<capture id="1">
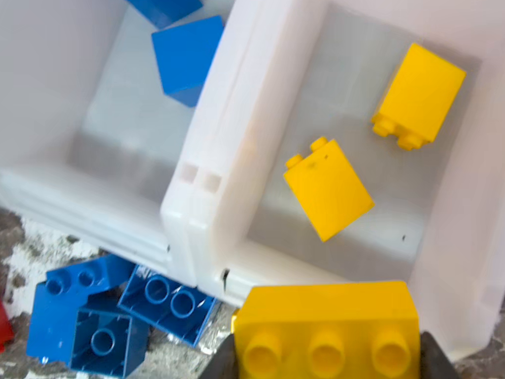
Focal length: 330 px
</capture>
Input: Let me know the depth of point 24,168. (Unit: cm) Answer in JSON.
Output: {"answer_cm": 20.2}
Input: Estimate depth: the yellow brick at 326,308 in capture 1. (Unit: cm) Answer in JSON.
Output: {"answer_cm": 8.9}
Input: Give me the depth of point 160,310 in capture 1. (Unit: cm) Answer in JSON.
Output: {"answer_cm": 20.5}
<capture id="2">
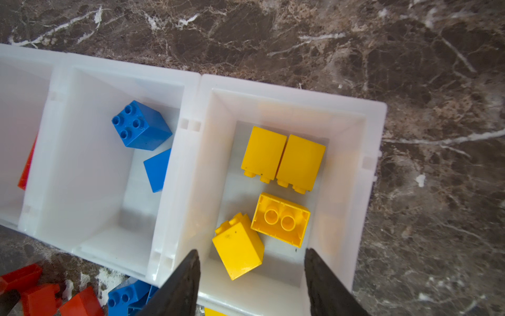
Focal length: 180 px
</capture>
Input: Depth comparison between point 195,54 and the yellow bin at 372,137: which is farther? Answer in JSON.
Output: {"answer": "point 195,54"}
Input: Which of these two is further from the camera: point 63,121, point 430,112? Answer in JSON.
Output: {"answer": "point 430,112"}
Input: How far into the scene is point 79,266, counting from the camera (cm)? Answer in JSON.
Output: {"answer_cm": 22.6}
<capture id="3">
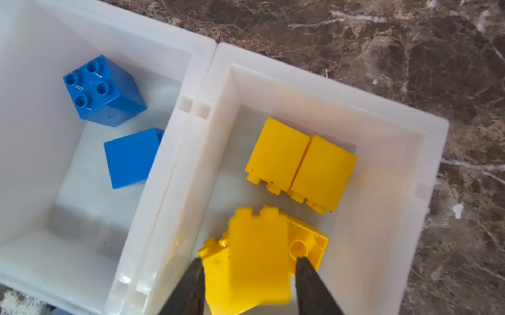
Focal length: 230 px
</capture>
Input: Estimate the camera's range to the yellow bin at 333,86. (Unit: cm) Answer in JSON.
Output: {"answer_cm": 11.3}
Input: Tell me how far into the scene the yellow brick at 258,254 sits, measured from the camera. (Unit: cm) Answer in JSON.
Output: {"answer_cm": 13.1}
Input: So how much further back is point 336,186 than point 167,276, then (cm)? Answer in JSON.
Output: {"answer_cm": 2.7}
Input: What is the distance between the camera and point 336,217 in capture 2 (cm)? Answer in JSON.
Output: {"answer_cm": 12.0}
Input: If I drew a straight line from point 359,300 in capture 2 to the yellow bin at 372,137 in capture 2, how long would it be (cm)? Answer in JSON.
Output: {"answer_cm": 16.0}
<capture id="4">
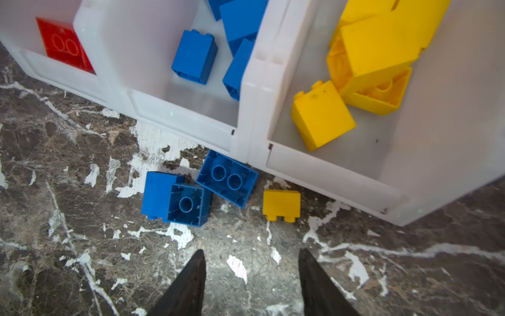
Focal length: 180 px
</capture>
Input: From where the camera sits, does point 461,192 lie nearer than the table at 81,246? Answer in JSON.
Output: {"answer": true}
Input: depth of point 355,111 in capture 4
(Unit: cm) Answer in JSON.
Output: {"answer_cm": 16.1}
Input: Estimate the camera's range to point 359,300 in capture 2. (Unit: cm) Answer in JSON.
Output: {"answer_cm": 17.2}
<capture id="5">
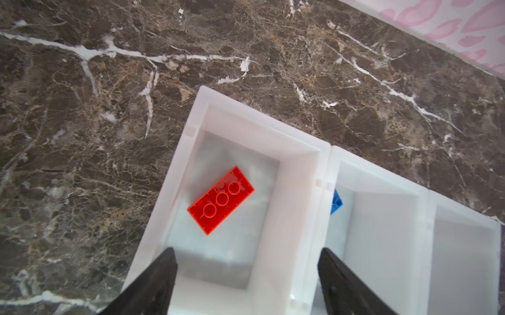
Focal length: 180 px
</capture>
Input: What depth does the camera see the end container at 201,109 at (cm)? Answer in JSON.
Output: {"answer_cm": 13.2}
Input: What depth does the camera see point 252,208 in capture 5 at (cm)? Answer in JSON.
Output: {"answer_cm": 21.1}
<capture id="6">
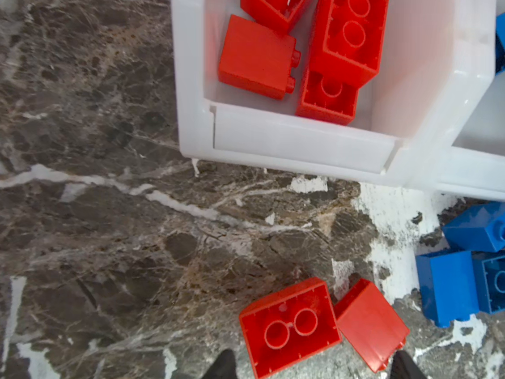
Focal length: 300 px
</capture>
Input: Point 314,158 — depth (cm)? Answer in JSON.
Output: {"answer_cm": 15.2}
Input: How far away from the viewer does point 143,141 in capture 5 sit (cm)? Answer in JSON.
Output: {"answer_cm": 19.1}
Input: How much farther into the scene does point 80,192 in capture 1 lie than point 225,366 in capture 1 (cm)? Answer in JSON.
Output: {"answer_cm": 10.3}
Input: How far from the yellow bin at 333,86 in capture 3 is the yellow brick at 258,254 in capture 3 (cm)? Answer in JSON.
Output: {"answer_cm": 9.1}
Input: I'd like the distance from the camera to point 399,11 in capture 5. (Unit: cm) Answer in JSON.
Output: {"answer_cm": 32.9}
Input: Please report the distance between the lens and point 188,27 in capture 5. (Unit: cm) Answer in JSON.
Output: {"answer_cm": 21.8}
